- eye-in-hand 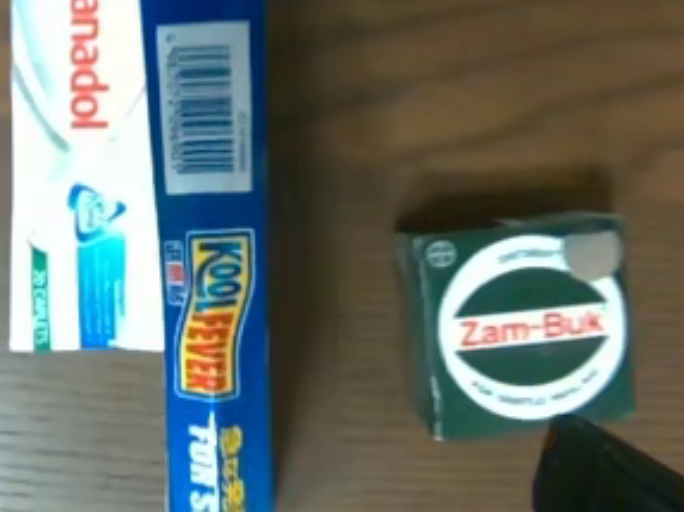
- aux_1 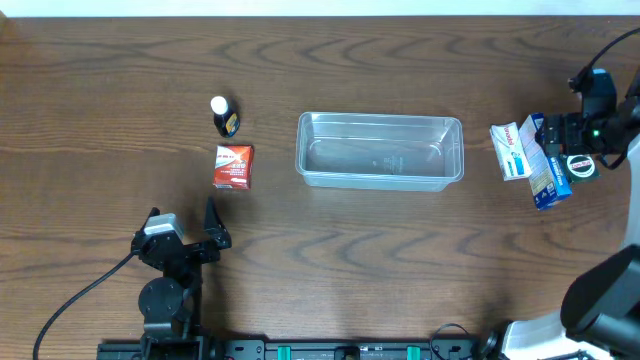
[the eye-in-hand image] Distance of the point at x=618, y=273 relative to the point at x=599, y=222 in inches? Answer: Approximately 0.6 in.
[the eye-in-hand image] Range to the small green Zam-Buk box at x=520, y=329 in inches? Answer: Roughly 9.8 in.
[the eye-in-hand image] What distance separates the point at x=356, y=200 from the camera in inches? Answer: Maybe 10.4 in.
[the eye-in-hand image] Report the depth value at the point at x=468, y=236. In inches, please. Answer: The camera is 9.7 in from the point at x=468, y=236.
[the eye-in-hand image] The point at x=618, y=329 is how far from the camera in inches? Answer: Close to 10.1 in.
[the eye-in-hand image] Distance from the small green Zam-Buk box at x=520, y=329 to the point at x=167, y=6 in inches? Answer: Approximately 5.9 in.
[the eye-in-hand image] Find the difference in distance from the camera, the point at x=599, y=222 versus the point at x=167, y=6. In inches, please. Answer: The point at x=599, y=222 is 4.1 in farther back.
